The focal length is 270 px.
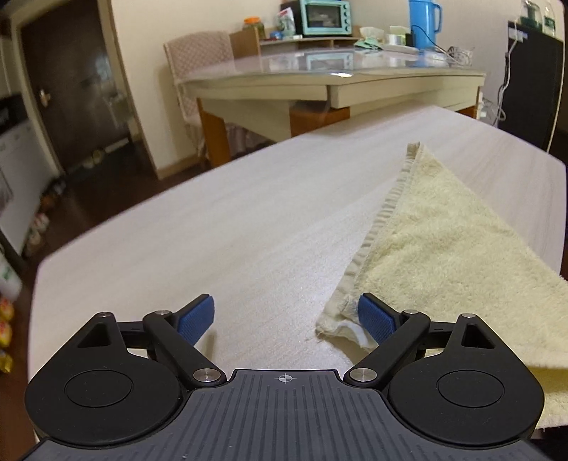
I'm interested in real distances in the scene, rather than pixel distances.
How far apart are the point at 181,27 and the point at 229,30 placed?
12.74 inches

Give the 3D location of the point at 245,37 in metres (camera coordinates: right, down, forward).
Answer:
(-0.239, -1.178, 1.267)

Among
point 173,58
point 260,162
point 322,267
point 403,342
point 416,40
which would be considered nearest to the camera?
point 403,342

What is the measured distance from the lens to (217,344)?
15.1 centimetres

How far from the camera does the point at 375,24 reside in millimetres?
1328

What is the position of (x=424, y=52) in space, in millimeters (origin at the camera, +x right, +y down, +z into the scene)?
(550, -716, 760)

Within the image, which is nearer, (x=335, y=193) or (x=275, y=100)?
(x=335, y=193)

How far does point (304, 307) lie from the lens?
16.6 cm

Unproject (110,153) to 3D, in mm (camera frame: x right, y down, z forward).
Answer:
(-1936, -887, 2382)

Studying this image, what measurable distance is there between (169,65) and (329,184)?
5.336 feet

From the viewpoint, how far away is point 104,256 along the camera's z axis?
0.738 feet

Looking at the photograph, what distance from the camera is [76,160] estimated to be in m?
2.27

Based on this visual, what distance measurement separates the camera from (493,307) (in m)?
0.14

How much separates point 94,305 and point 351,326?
0.20m

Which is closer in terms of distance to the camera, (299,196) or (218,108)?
(299,196)

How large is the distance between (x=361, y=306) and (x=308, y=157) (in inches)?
9.11

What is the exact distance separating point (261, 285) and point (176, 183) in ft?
5.39

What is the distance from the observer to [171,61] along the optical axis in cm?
120.2

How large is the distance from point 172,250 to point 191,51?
1.57 metres

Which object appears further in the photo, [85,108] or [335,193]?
[85,108]

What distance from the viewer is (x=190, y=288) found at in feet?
0.61

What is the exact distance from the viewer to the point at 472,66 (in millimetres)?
647

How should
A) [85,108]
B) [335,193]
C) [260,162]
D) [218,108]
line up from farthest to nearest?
[85,108] > [218,108] > [260,162] > [335,193]
